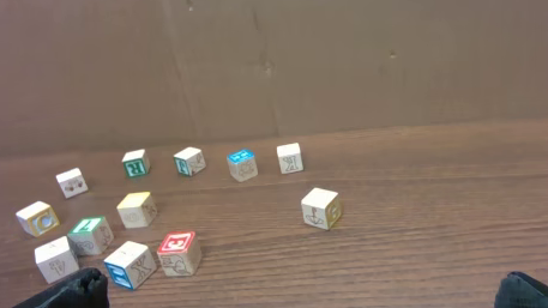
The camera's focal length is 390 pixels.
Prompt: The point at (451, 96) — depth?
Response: 0.567m

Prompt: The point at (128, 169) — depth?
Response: 0.609m

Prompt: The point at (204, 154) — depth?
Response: 0.647m

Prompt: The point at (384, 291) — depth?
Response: 0.317m

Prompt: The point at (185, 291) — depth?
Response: 0.368m

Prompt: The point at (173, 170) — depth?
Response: 0.611m

